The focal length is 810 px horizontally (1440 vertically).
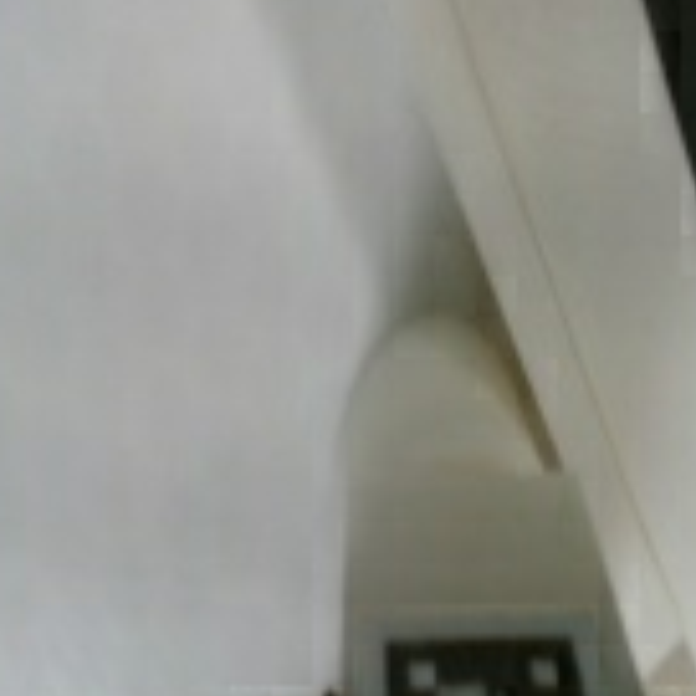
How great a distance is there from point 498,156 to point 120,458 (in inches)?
2.75

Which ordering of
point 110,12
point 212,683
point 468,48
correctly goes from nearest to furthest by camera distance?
1. point 468,48
2. point 110,12
3. point 212,683

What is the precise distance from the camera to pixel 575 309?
4.28 inches

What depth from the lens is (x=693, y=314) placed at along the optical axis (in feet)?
0.360

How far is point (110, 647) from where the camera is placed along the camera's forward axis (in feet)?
0.472

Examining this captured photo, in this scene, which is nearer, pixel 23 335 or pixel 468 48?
pixel 468 48

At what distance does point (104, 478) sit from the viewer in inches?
5.42

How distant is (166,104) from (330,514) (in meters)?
0.047

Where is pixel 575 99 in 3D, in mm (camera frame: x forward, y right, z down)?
(102, 29, -18)

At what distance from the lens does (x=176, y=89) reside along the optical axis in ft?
0.413

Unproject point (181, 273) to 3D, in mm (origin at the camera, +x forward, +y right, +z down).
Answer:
(132, -26, -7)

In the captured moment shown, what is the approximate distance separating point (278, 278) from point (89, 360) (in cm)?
3.0

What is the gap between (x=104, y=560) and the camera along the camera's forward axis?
5.54 inches

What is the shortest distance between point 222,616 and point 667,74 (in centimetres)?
9.3

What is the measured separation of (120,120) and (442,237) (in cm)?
5.1

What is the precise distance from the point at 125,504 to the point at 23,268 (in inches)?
1.03

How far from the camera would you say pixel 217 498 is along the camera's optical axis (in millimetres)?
140

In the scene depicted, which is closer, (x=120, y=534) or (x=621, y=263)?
(x=621, y=263)

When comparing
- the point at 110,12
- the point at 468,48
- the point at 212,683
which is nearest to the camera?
the point at 468,48

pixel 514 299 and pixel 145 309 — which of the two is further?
pixel 145 309

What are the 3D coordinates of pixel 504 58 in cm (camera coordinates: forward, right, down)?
(10.1, 2.0, -2.1)

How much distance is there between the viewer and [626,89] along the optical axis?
10.2 centimetres

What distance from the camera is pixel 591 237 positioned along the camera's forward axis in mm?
107
